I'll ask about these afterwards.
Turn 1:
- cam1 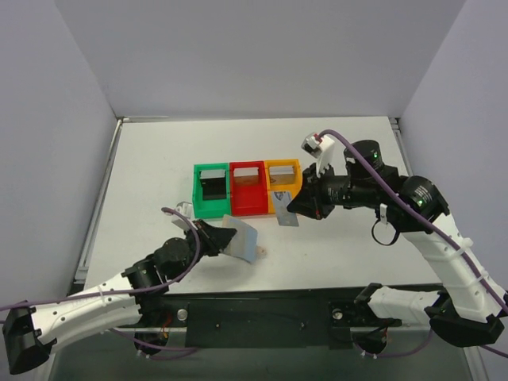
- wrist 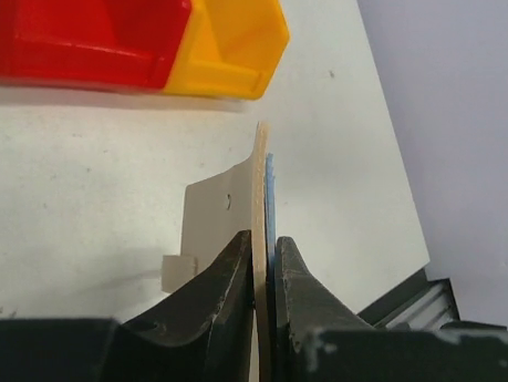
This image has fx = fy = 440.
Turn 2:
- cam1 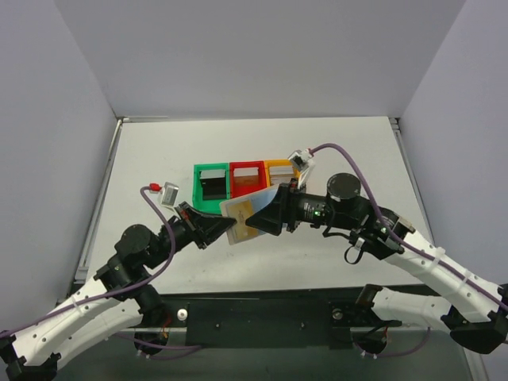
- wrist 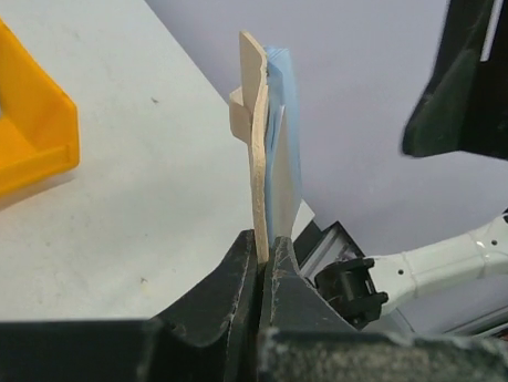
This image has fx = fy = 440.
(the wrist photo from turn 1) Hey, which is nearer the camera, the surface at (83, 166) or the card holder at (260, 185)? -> The card holder at (260, 185)
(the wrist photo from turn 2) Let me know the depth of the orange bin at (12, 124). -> 19.1 inches
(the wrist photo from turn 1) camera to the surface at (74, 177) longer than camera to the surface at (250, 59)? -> No
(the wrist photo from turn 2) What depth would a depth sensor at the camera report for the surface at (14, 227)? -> 16.8 inches
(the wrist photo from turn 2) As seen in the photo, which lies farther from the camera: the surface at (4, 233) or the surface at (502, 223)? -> The surface at (502, 223)
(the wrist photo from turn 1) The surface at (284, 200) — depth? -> 18.1 inches
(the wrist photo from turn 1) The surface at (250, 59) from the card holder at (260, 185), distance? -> 12.2 inches
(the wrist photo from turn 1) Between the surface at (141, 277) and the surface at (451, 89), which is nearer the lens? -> The surface at (141, 277)
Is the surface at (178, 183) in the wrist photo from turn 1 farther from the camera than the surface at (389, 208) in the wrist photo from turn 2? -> No
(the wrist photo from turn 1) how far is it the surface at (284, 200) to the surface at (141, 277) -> 7.6 inches
